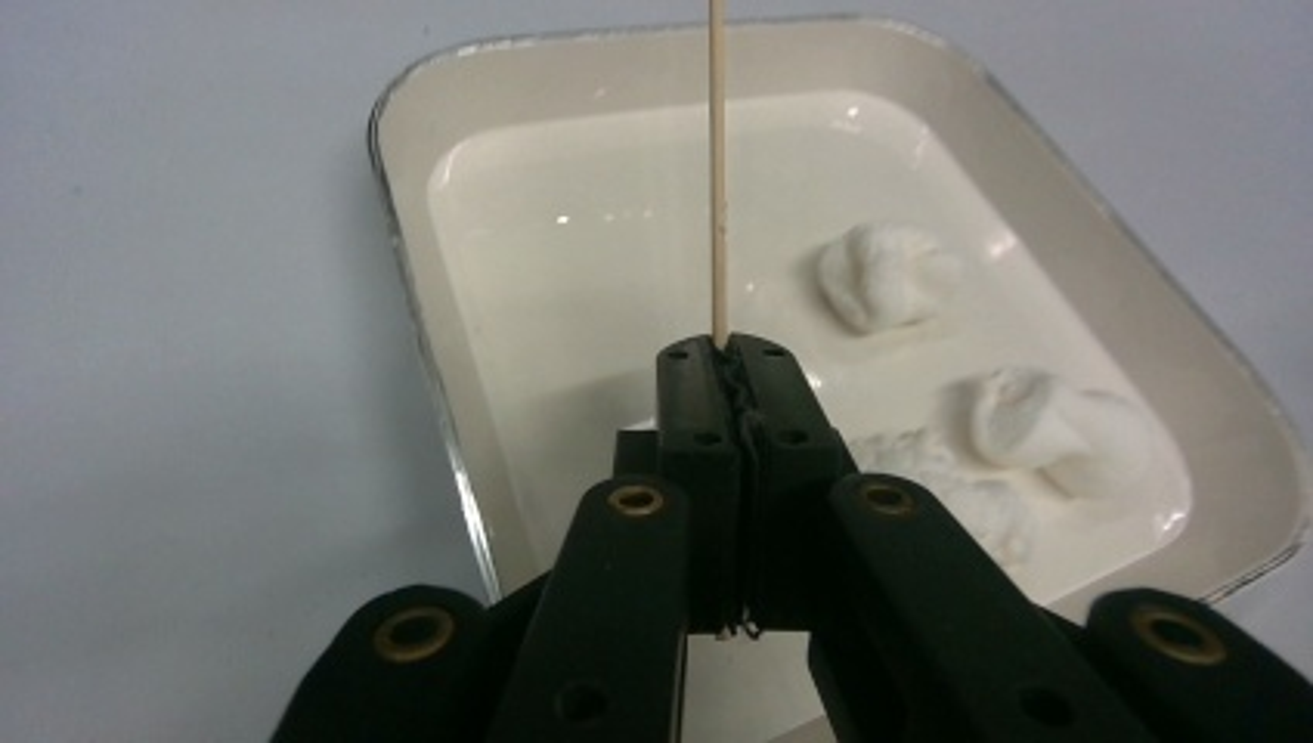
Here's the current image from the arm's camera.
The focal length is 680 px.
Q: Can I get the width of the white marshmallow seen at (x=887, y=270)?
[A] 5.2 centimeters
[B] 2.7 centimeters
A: B
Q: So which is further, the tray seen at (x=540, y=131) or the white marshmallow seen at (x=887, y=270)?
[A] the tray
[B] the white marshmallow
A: A
